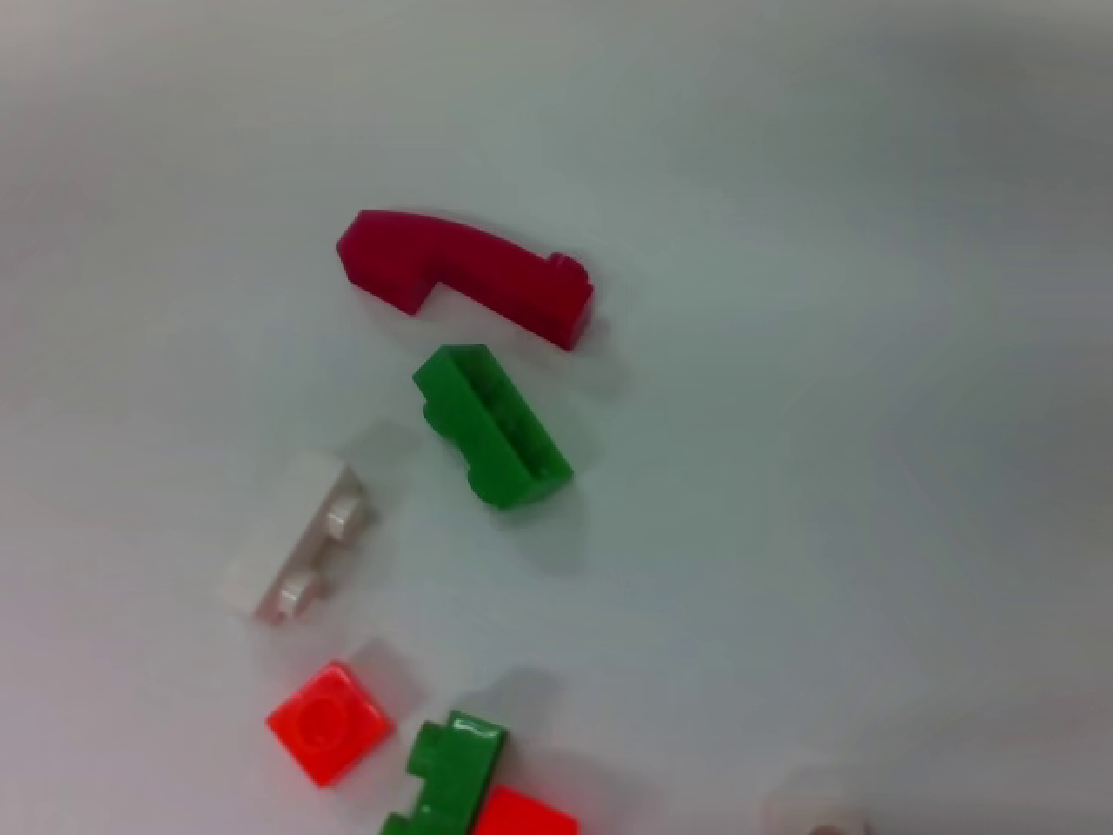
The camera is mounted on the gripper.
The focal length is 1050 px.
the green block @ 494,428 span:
34 mm.
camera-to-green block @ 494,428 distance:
192 mm.
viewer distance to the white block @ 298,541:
186 mm.
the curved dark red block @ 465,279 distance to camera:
207 mm.
